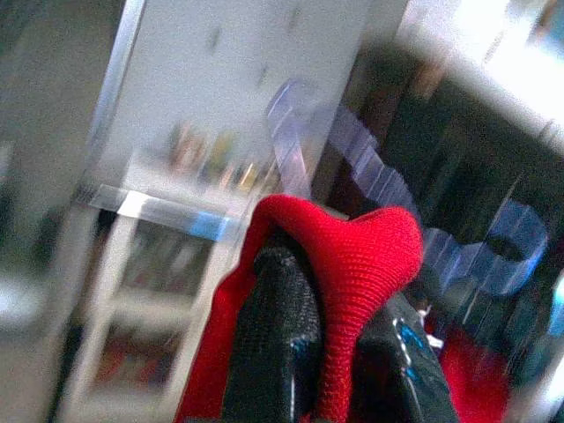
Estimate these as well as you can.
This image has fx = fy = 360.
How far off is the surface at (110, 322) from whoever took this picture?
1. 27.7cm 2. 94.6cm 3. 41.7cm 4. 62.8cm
2

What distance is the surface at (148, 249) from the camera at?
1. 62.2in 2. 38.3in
2

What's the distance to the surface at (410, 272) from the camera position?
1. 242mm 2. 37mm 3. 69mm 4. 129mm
3

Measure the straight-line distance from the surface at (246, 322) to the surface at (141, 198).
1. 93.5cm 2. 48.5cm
1

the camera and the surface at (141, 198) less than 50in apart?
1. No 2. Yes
2

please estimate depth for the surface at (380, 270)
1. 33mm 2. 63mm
2

